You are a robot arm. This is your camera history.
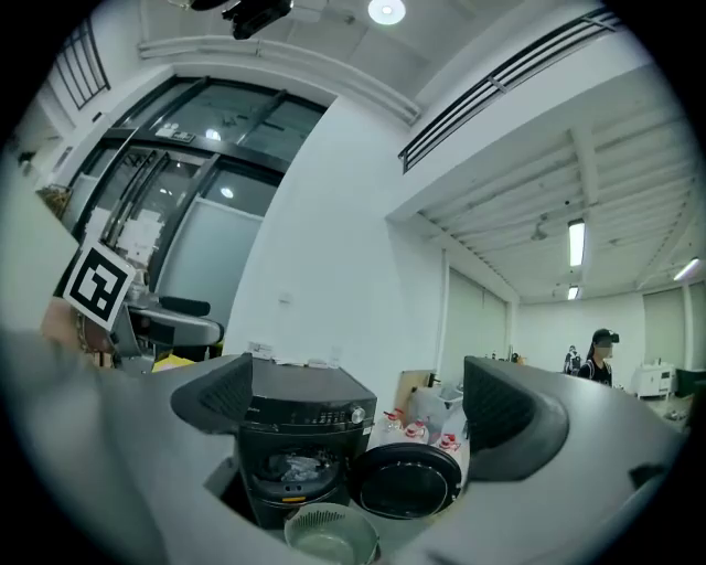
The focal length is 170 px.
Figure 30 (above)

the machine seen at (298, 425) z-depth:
0.4 meters.
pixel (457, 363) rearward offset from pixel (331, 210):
0.8 meters.
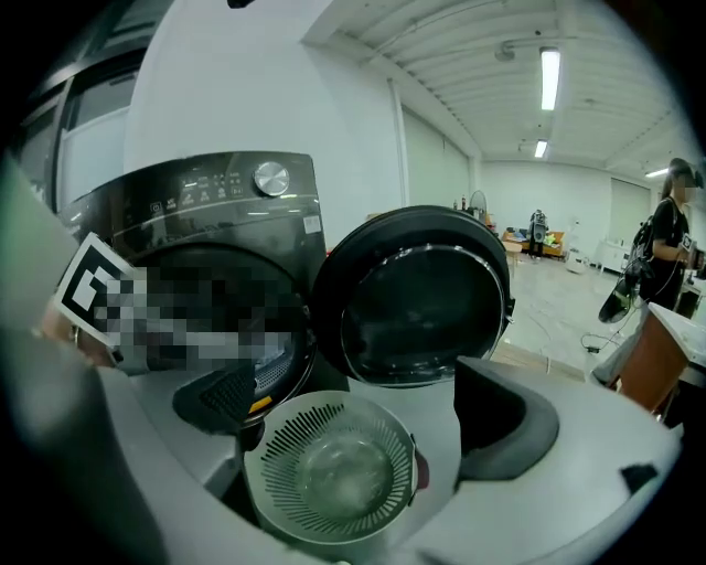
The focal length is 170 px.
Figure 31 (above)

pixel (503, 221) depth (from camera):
3.7 meters.
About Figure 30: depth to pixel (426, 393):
1.5 meters.
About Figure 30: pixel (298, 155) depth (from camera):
1.5 meters.
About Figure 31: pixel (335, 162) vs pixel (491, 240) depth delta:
0.9 meters.
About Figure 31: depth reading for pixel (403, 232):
0.3 meters.
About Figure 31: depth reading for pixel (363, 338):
0.3 meters.
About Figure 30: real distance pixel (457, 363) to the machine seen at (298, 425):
2.8 meters.
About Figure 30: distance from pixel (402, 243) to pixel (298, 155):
1.5 meters.
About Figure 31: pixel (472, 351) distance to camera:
0.3 meters.
